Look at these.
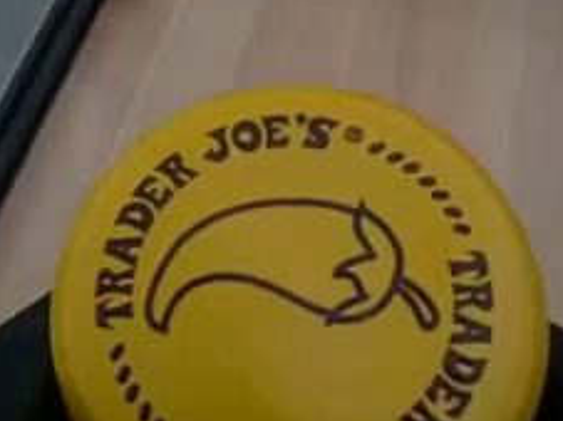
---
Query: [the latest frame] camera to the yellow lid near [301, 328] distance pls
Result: 2.9 inches.
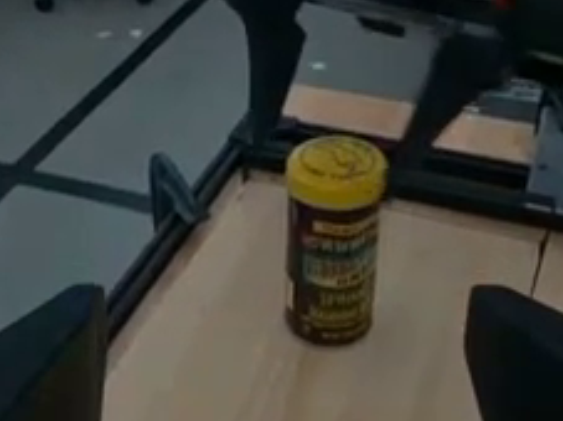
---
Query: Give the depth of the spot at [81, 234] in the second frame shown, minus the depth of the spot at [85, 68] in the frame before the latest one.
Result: 60.4 inches.
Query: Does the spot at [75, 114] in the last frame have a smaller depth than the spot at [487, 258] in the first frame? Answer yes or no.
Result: No.
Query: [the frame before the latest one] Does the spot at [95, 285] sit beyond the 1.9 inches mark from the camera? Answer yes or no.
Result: Yes.
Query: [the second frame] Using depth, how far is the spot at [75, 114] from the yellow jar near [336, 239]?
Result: 85.2 inches.
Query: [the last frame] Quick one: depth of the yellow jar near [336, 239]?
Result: 15.9 inches.
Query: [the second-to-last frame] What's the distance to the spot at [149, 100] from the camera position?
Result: 10.2 inches.
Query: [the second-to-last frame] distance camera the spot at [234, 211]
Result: 3.1 inches.
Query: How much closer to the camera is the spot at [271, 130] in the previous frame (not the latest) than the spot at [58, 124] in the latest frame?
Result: 90.6 inches.
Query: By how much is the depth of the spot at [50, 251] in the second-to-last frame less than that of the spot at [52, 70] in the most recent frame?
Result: 89.4 inches.
